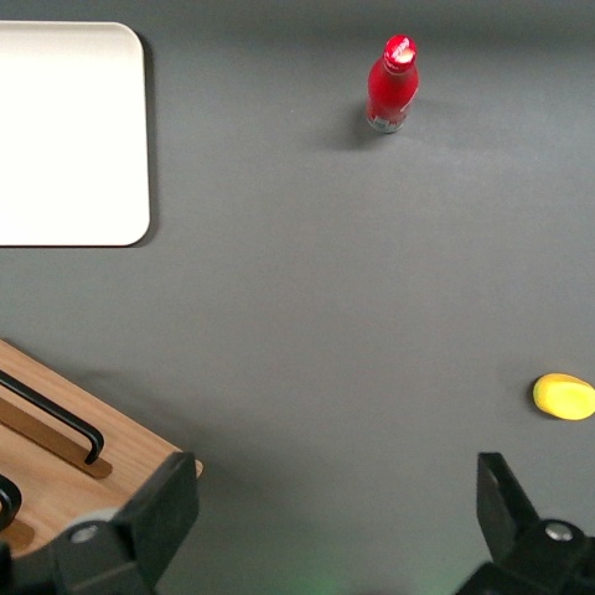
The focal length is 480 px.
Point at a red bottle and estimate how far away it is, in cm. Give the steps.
Position in the image: (393, 83)
Opposite edges: (368, 82), (418, 84)
Apparent span = √((418 − 368)² + (84 − 82)²) = 50 px
True span ≈ 5.1 cm
Depth = focal length × true span ÷ apparent span = 480 × 5.1 ÷ 50 = 49.0 cm
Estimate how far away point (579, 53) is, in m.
0.602
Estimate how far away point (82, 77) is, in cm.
58.9
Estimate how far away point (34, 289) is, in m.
0.612
